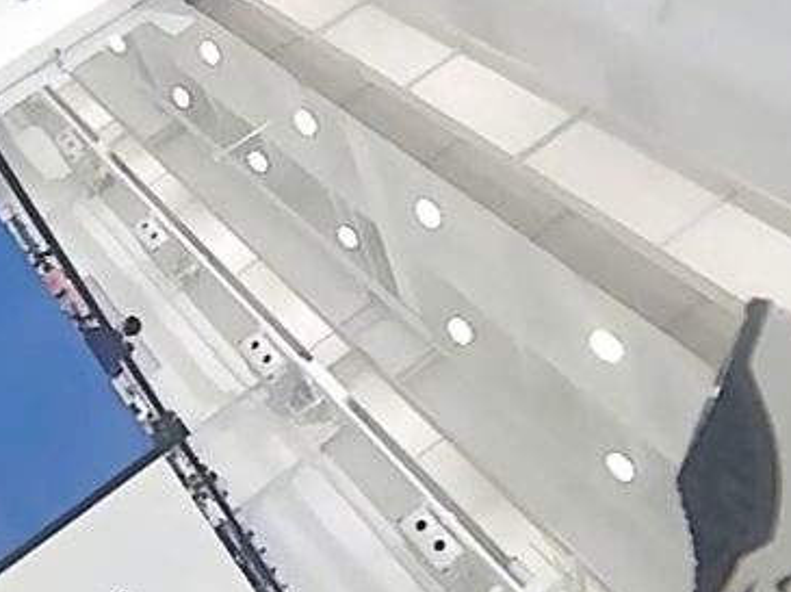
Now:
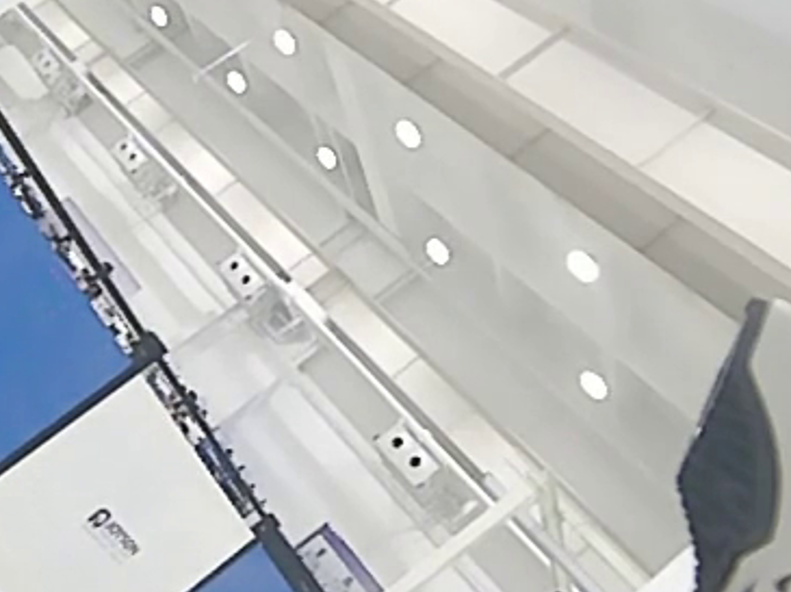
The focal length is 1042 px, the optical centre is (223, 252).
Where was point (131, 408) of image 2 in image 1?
[151, 489]
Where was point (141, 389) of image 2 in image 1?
[163, 469]
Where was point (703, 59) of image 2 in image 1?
[722, 139]
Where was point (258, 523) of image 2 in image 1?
out of view
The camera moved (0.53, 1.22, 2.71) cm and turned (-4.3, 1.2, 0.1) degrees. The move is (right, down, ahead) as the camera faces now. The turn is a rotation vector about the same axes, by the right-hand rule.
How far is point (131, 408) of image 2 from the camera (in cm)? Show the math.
Same point in image 1: (151, 489)
Lens distortion: small
Without the rotation = (151, 489) rotated by (4.3, -1.2, -0.1) degrees = (131, 408)
Disparity in x = 131 - 131 = 0 px, too small to triangulate
Depth by eye ≈ 367.3 cm
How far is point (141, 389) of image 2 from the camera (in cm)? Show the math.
Same point in image 1: (163, 469)
Lens distortion: small
Without the rotation = (163, 469) rotated by (4.3, -1.2, -0.1) degrees = (142, 389)
Disparity in x = 142 - 141 = 1 px, too small to triangulate
Depth by eye ≈ 363.5 cm
